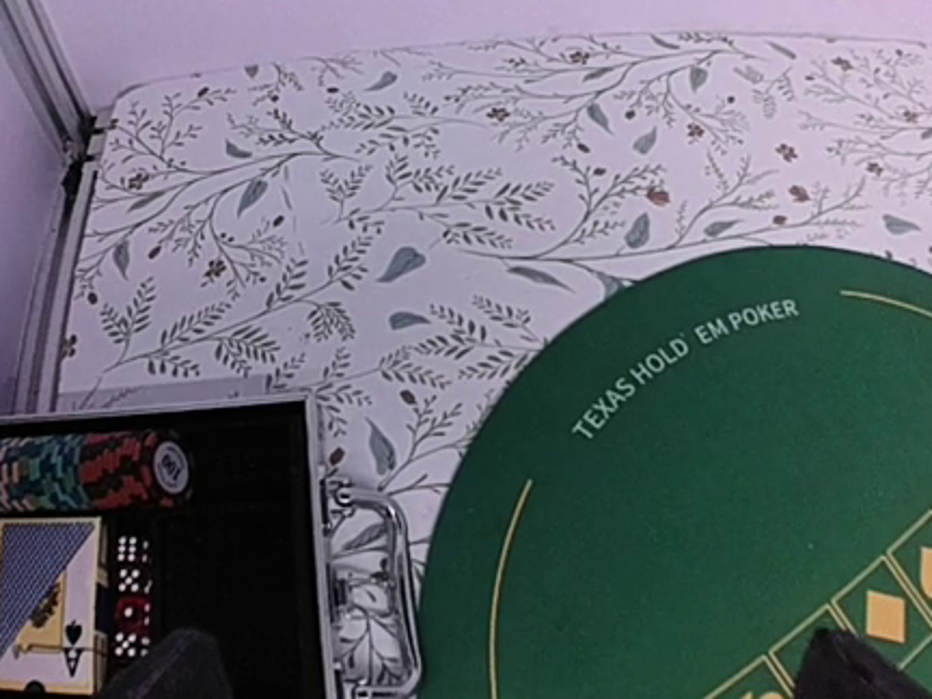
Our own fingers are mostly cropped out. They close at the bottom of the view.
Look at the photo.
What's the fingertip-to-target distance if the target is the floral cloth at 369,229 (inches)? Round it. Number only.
15
